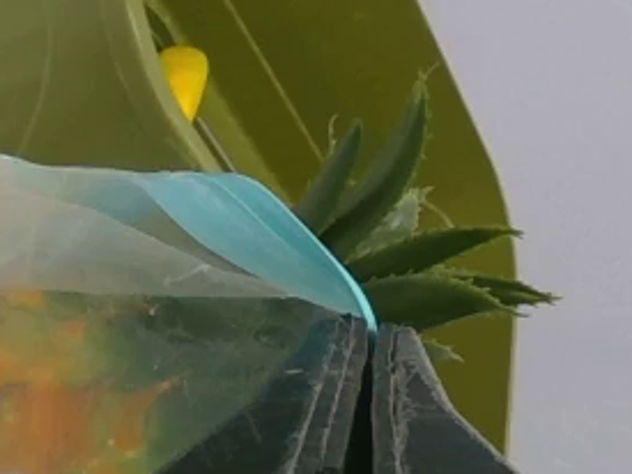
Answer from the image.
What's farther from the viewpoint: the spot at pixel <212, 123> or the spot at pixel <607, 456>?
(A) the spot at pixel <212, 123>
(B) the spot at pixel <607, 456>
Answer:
(B)
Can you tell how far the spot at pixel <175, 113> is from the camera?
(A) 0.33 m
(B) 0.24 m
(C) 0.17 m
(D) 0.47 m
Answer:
(A)
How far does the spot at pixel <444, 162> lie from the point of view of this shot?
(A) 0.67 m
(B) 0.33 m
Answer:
(A)
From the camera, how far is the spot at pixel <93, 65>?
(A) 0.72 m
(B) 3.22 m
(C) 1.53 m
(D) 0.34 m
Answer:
(D)
